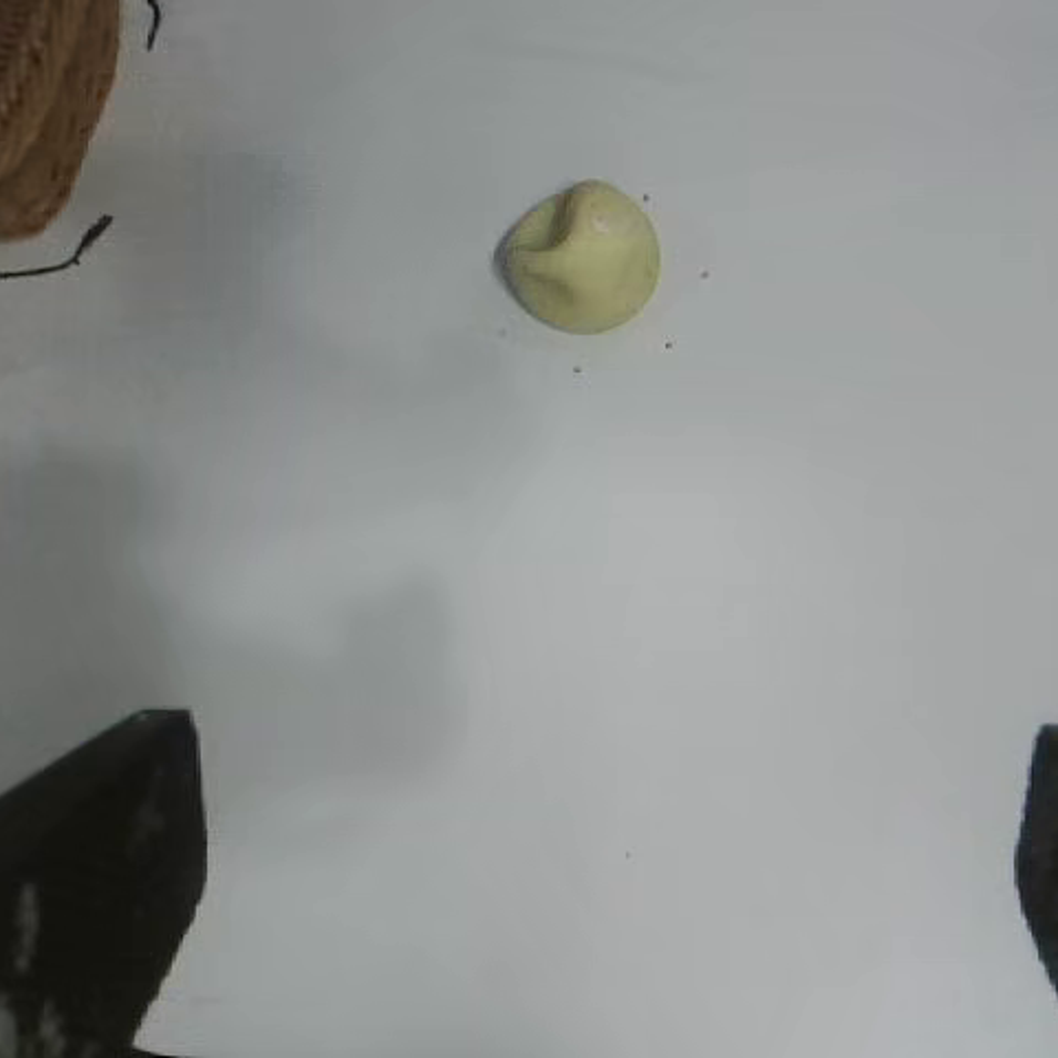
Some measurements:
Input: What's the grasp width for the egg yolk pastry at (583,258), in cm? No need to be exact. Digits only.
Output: 6
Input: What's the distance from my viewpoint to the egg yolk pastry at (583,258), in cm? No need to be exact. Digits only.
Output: 42
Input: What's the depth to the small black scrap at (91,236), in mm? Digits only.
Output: 452
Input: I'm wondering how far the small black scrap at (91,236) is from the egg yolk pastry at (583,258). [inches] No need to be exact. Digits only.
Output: 8
